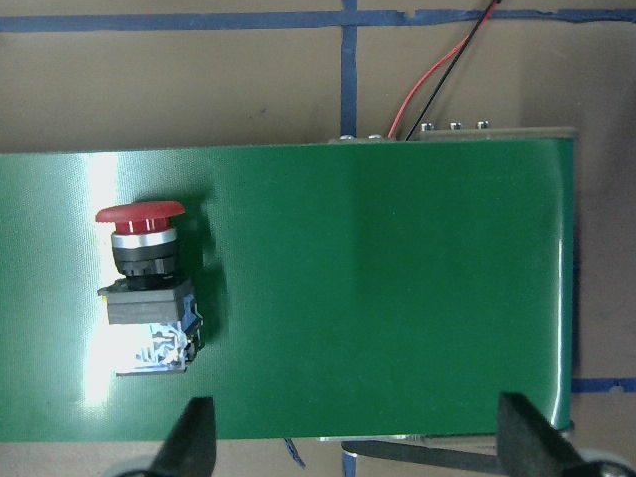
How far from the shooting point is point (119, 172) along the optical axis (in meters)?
0.24

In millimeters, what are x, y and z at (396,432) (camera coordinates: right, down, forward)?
(41, 101, 242)

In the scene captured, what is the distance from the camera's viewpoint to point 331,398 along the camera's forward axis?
0.24m

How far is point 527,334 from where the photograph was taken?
0.24 meters

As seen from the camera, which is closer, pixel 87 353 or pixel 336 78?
pixel 87 353

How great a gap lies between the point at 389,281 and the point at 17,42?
0.28 metres

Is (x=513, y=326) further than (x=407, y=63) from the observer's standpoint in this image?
No

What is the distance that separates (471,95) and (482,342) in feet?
0.52

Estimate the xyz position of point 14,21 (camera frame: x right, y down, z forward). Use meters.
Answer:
(-0.197, -0.141, 0.299)

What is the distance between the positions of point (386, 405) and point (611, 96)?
0.24m

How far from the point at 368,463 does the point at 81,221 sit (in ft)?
0.79

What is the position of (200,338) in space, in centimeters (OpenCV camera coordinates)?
(-6.1, 5.2, 24.1)

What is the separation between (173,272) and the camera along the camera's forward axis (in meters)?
0.23

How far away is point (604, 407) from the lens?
31.3cm

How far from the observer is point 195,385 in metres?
0.24

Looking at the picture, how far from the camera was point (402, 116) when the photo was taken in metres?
0.30

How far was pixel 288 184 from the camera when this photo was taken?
23.5 cm

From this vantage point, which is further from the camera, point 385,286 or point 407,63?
point 407,63

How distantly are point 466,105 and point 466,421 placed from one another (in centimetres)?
19.0

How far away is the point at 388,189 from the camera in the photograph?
23.4 cm

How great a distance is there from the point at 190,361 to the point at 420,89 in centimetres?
21.4
